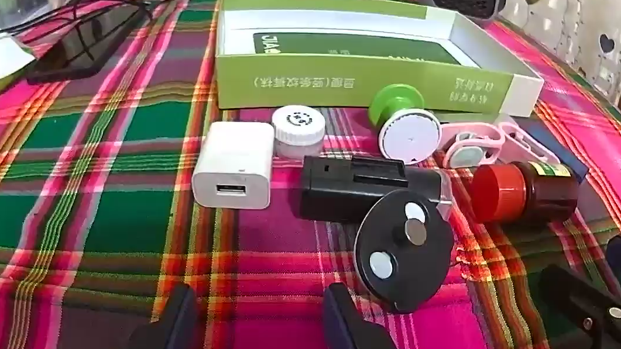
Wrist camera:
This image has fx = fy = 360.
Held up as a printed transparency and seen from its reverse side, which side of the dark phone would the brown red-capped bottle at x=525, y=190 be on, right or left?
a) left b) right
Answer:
a
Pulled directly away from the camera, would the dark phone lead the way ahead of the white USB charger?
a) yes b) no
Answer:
a
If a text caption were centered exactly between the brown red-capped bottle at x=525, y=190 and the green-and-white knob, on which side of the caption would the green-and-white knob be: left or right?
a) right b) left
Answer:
b
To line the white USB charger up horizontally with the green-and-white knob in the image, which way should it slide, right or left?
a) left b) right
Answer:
b
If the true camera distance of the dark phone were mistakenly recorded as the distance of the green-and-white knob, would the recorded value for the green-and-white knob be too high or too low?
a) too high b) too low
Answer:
a
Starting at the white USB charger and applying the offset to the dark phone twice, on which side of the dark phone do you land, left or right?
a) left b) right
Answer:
a
